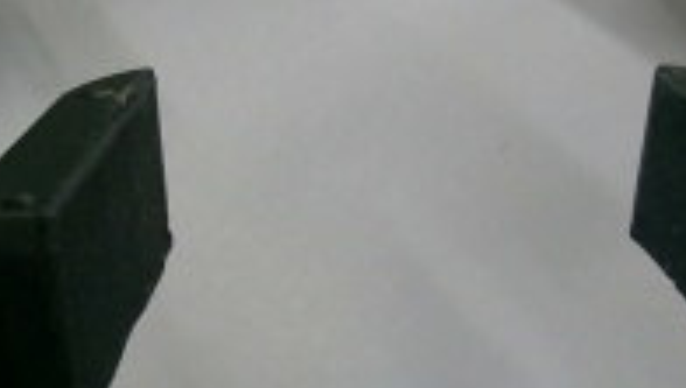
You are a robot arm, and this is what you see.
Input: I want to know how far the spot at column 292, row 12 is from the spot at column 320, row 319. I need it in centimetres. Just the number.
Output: 11.6
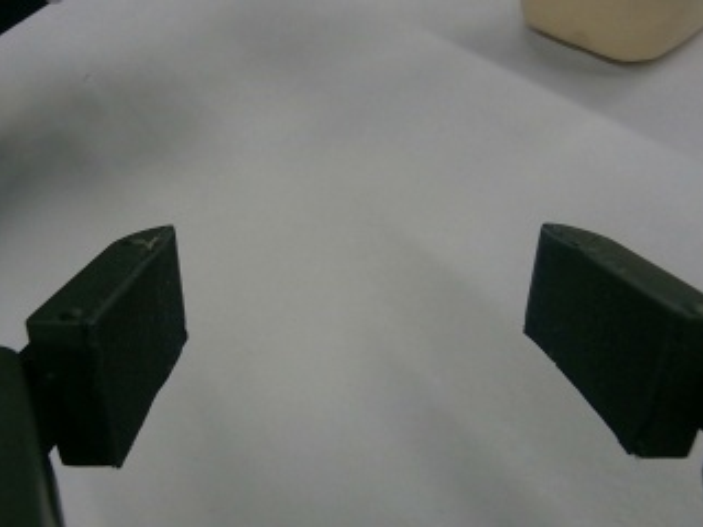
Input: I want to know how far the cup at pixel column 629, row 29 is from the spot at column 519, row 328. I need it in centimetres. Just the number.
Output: 14.5
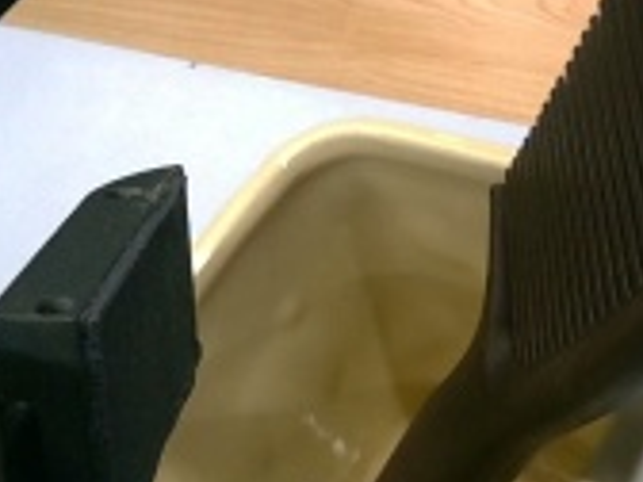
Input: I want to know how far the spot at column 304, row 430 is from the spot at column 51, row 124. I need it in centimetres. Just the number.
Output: 25.1
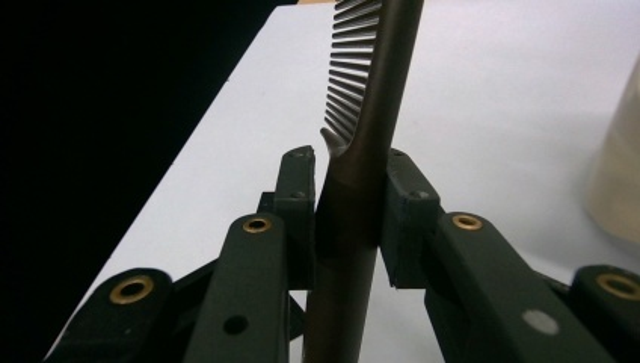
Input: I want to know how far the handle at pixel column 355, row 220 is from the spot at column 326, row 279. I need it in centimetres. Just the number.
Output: 2.2
